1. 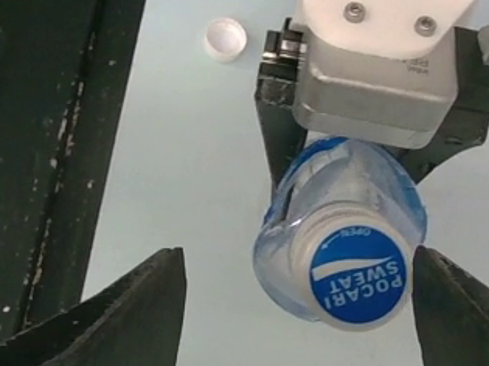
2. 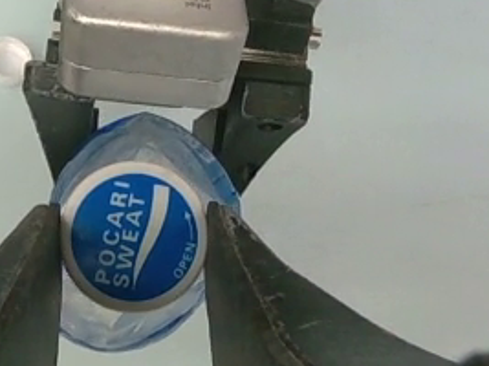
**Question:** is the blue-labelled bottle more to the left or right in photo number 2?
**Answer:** left

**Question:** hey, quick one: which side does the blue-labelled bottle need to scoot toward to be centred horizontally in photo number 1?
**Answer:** left

